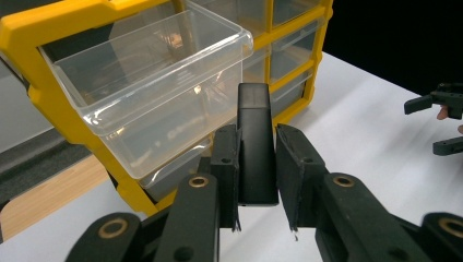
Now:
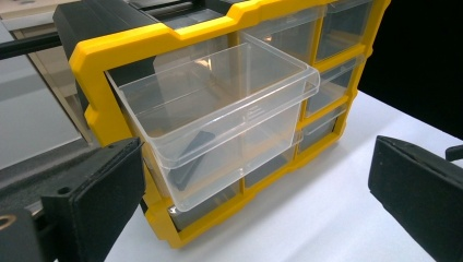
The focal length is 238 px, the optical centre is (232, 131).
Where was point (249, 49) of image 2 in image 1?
[193, 16]
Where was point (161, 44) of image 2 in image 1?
[95, 15]
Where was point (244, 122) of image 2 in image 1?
[175, 87]
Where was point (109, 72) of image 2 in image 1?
[43, 48]
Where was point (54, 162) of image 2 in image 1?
[34, 151]
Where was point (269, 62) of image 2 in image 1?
[211, 28]
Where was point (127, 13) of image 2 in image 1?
out of view
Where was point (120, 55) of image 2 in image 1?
[51, 29]
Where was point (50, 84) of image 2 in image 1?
[16, 71]
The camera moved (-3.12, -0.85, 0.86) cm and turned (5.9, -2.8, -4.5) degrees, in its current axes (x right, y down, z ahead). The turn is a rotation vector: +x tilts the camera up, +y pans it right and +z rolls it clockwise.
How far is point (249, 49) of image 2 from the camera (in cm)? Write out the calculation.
Same point in image 1: (193, 16)
Lens distortion: small
Without the rotation = (193, 16) rotated by (-5.9, 2.8, 4.5) degrees = (214, 43)
Disparity in x = 214 - 249 = -35 px
Pixels from centre = 214 - 232 = -18 px
Depth = (focal length * move right - pixels from centre * move ahead) / disparity = (238 * (-3.12) - (-18) * 0.86) / (-35) = (-742.56 - (-15.48)) / (-35) = -727.08 / (-35) = 20.8 cm
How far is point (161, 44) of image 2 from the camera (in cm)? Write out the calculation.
Same point in image 1: (95, 15)
Lens distortion: small
Without the rotation = (95, 15) rotated by (-5.9, 2.8, 4.5) degrees = (124, 37)
Disparity in x = 124 - 161 = -37 px
Pixels from centre = 124 - 232 = -108 px
Depth = (focal length * move right - pixels from centre * move ahead) / disparity = (238 * (-3.12) - (-108) * 0.86) / (-37) = (-742.56 - (-92.88)) / (-37) = -649.68 / (-37) = 17.6 cm
